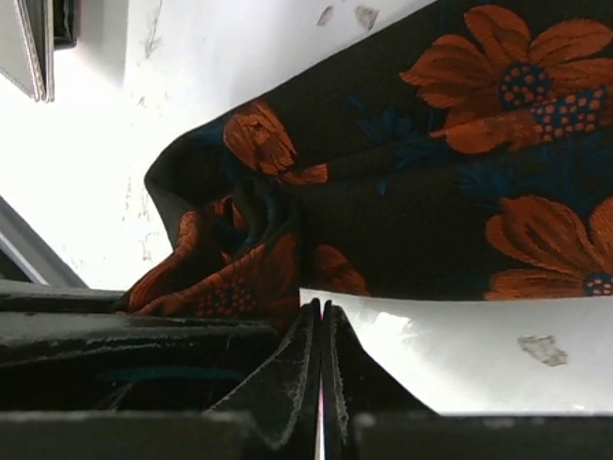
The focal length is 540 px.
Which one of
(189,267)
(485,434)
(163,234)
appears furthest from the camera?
(163,234)

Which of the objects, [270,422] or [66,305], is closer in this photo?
[270,422]

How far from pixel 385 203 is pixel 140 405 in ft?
0.212

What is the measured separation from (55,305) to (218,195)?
0.219 ft

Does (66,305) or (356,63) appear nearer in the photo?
(66,305)

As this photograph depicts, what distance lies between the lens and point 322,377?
0.096 meters

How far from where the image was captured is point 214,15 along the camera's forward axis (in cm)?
15.0

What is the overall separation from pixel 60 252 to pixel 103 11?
0.455 ft

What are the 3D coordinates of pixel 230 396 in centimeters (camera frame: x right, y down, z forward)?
(-1.2, 2.7, 8.6)

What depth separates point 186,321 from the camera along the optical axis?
0.104 metres

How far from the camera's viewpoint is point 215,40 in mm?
153

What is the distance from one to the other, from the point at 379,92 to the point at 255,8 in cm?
4.5

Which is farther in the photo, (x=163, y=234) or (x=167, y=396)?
(x=163, y=234)

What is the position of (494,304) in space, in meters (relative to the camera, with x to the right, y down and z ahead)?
(0.045, 0.018, 0.125)

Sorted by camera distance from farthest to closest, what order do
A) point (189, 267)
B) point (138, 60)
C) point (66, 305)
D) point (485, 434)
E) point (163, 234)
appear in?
point (163, 234)
point (138, 60)
point (189, 267)
point (66, 305)
point (485, 434)

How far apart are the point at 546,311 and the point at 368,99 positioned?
6.2cm

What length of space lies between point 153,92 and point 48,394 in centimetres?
12.1

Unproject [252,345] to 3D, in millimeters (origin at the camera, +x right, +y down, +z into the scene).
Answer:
(-11, 24, 110)

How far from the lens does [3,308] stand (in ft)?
0.281

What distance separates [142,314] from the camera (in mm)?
103

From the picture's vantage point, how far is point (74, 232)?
0.842 feet

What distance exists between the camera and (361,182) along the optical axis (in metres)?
0.124

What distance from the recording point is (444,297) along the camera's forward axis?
0.396 feet
